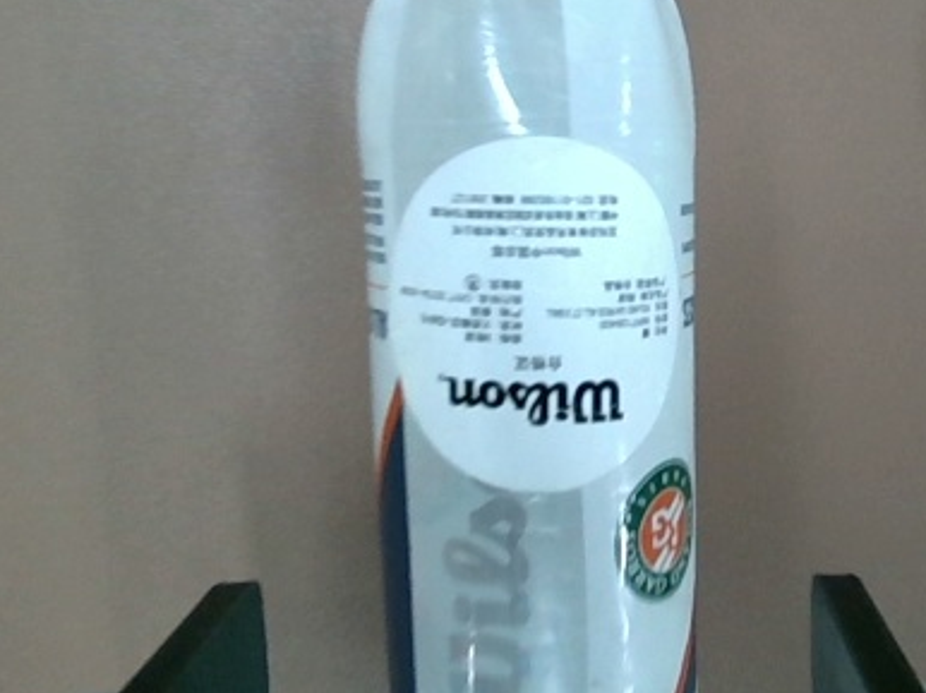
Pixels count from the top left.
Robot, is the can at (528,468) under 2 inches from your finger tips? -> yes
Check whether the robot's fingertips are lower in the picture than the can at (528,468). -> yes
